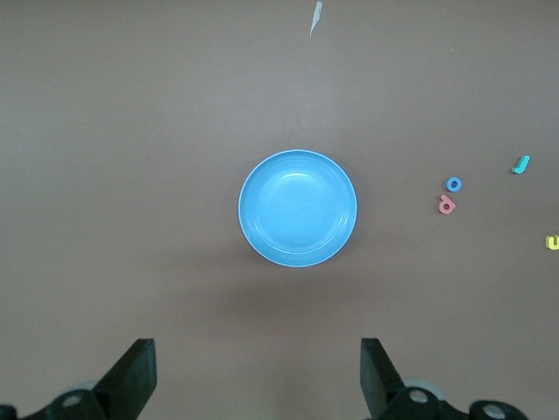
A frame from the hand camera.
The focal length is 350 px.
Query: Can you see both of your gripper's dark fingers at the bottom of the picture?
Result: Yes, one is at the bottom left and the other at the bottom right.
Query: Estimate the camera's range to the spot at 315,83. Use mm. Format: JSON
Result: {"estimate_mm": 576}
Query: Tell me the distance from the viewpoint to the spot at 389,200. Use mm. Format: JSON
Result: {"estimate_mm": 601}
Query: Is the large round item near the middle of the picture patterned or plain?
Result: Plain and glossy
Query: Depth estimate for the blue plate at 297,208, please. Use mm. Format: JSON
Result: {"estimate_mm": 599}
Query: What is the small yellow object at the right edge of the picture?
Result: A letter U
